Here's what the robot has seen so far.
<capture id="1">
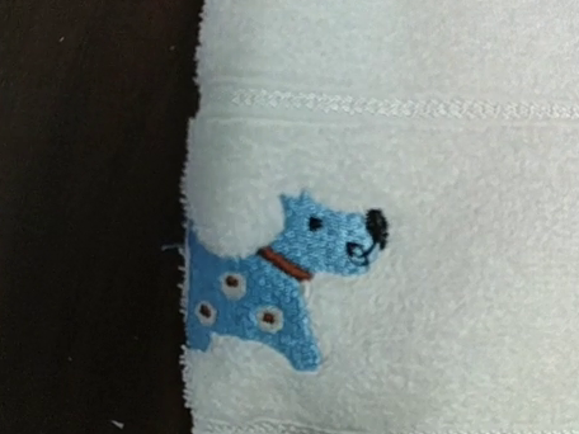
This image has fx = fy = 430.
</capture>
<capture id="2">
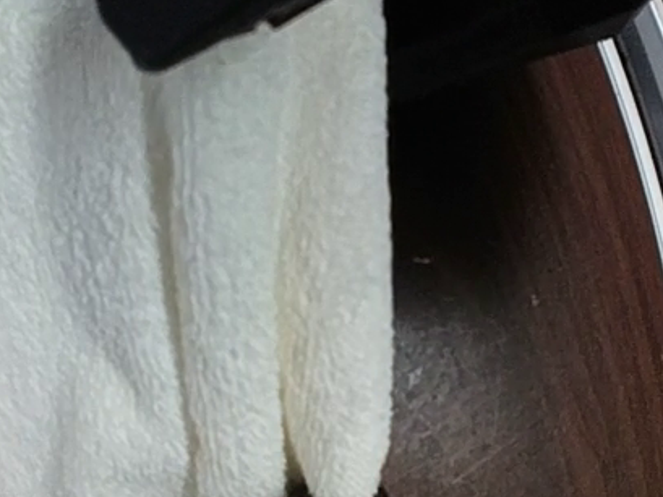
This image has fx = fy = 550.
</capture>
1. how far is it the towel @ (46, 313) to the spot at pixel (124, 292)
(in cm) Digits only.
1.5
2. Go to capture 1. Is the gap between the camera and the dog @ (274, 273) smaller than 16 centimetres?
Yes.
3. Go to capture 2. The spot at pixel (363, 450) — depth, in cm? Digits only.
8.2
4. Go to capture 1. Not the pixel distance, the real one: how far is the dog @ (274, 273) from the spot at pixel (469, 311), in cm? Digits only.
3.9
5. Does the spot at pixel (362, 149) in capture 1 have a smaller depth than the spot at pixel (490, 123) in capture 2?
Yes.
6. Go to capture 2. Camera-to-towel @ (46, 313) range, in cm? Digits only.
8.3
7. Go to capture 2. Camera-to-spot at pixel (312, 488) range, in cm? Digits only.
8.3
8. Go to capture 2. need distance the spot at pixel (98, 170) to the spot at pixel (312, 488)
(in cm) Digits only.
6.2
